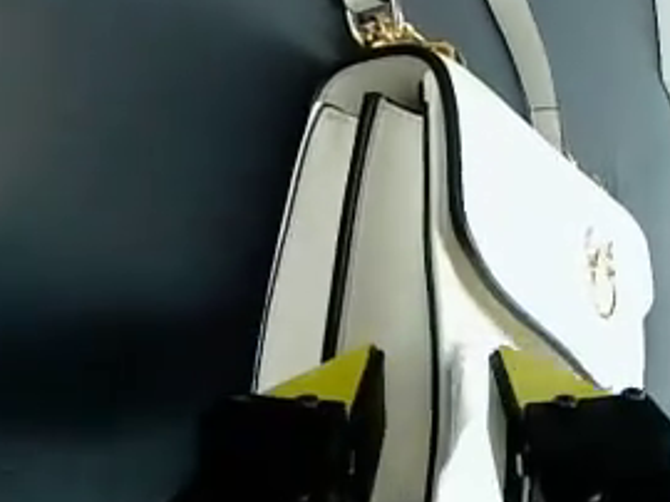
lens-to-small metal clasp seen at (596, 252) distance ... 6.6 inches
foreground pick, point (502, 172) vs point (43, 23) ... Point (43, 23)
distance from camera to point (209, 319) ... 5.4 inches
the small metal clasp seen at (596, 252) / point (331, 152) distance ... 3.9 inches
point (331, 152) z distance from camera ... 5.9 inches
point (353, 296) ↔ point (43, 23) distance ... 3.9 inches
